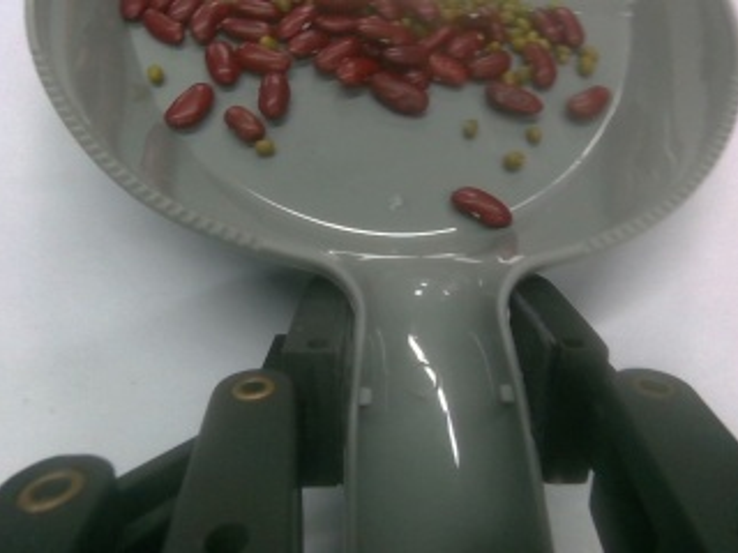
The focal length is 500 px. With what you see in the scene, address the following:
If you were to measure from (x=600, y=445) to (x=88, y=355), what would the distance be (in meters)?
0.108

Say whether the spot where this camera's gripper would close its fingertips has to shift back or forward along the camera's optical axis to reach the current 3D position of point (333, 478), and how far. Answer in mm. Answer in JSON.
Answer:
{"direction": "back", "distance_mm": 39}

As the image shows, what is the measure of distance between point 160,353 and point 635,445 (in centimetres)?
10.0

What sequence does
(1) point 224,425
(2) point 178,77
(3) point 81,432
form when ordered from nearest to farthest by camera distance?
(1) point 224,425, (3) point 81,432, (2) point 178,77

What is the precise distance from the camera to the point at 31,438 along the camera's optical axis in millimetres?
109

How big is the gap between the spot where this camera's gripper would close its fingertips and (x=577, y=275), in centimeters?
4.5

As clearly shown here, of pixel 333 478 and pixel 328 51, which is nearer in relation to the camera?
pixel 333 478

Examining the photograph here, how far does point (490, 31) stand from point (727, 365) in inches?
4.61

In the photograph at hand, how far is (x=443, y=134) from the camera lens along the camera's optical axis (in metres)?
0.136

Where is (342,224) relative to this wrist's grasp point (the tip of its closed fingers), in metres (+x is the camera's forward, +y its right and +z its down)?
(0.005, -0.017, -0.020)

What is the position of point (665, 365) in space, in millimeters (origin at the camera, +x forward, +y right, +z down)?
(124, 74, 22)

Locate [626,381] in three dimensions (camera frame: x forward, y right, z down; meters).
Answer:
(0.069, 0.036, 0.015)

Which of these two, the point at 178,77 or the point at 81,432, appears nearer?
the point at 81,432

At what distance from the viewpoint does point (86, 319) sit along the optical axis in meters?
0.120

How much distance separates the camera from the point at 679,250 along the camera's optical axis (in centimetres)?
13.8

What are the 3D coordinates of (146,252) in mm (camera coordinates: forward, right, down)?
(127, -56, -6)

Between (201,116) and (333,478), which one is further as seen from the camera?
(201,116)

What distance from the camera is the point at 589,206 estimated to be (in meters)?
0.114

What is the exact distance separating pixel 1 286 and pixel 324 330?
3.68 inches

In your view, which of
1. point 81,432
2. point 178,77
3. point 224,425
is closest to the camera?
point 224,425

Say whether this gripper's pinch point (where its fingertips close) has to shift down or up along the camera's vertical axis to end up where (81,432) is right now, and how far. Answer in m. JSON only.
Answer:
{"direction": "down", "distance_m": 0.026}

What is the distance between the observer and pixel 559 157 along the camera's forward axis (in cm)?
13.5

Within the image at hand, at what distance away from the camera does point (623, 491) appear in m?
0.062

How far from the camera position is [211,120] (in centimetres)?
13.1

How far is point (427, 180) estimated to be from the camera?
12.7cm

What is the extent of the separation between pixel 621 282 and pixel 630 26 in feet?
0.280
